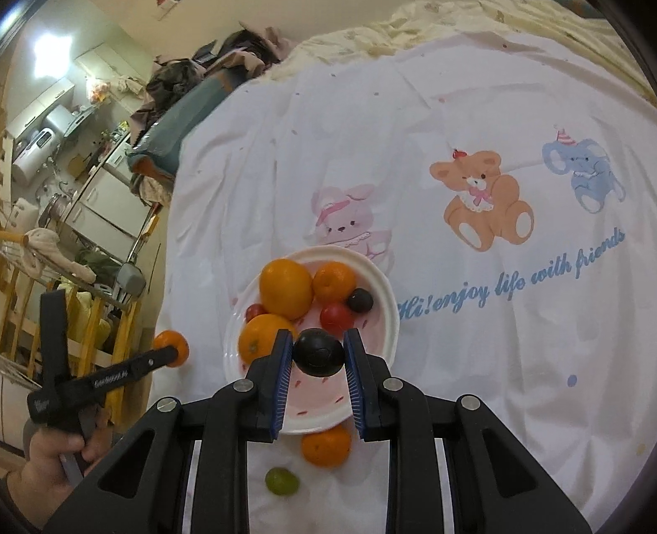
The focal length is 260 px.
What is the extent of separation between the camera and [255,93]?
560mm

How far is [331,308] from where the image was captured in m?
0.230

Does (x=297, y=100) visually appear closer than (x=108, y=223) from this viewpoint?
Yes

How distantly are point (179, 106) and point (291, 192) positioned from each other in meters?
0.450

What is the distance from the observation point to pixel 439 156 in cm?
27.7

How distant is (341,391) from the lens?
0.705 feet

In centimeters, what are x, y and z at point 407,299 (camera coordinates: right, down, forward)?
(7.3, 2.9, 22.8)

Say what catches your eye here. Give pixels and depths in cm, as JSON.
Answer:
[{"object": "green grape", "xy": [281, 481], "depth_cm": 17.5}, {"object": "plate", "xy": [387, 303], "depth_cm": 22.2}]

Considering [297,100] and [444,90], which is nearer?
[444,90]

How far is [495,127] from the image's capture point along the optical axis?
254 mm

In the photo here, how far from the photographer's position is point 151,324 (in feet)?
4.225

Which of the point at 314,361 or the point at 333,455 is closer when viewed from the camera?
the point at 314,361

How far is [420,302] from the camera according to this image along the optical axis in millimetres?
220

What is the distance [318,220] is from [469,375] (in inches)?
9.72

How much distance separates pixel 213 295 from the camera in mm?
336

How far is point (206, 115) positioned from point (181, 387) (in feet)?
2.124

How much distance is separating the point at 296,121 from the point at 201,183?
22.2 centimetres

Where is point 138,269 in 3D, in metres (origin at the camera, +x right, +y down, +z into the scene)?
(-1.477, 0.012, 1.619)
